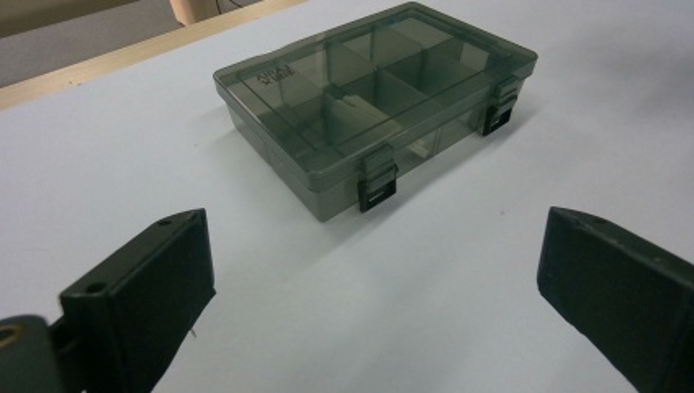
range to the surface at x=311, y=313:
0.18 m
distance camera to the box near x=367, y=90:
0.25 m
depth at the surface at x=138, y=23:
2.01 m
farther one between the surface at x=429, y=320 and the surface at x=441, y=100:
the surface at x=441, y=100
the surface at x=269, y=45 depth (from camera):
0.37 m
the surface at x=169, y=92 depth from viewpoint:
0.32 m
